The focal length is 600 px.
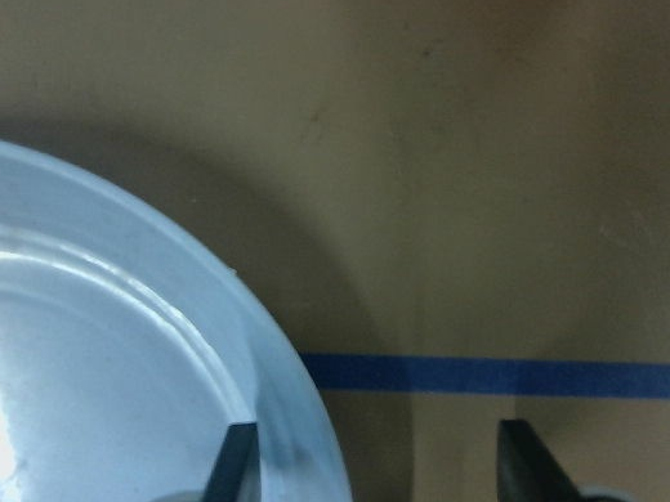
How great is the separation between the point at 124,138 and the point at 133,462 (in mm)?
84

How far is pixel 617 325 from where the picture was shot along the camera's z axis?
0.158m

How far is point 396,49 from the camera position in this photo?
0.147 m

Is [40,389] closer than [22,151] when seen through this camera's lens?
No

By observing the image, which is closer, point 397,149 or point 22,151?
point 22,151

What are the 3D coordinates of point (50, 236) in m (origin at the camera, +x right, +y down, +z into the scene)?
(-0.067, -0.004, 0.142)

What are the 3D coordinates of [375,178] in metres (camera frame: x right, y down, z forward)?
(0.010, -0.019, 0.152)

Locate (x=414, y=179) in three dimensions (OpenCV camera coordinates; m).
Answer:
(0.020, -0.018, 0.152)

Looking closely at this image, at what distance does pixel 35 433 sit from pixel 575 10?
0.573ft

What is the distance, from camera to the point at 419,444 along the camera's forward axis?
163 millimetres

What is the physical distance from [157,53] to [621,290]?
13.4 centimetres

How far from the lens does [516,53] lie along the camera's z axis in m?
0.147

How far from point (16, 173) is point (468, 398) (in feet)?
0.405

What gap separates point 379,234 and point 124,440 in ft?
0.279

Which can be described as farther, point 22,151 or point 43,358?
point 43,358

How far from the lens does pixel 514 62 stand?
14.7 cm

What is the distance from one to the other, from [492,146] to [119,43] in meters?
0.097

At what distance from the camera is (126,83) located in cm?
14.8

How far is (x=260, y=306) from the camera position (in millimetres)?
132

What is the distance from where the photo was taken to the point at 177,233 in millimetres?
131

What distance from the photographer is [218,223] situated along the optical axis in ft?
0.502
